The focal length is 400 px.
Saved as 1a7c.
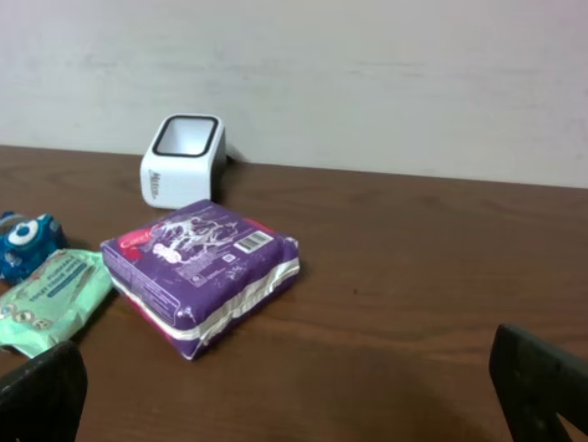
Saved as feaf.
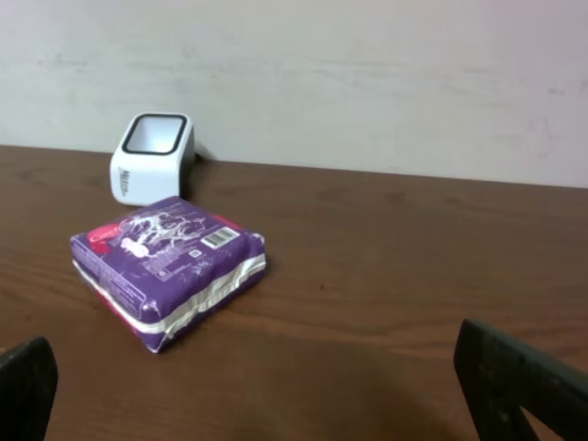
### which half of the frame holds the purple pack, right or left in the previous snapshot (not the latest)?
left

